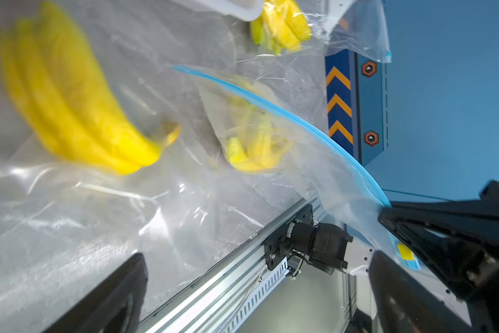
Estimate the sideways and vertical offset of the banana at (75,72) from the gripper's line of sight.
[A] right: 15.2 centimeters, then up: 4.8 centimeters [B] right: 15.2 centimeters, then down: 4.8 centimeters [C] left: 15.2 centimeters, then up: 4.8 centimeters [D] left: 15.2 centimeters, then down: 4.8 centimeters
C
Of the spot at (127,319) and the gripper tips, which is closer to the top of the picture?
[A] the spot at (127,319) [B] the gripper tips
B
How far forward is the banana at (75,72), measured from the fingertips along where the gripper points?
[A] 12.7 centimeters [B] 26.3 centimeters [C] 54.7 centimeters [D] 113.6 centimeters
A
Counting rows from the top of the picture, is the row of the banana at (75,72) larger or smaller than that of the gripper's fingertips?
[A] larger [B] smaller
B
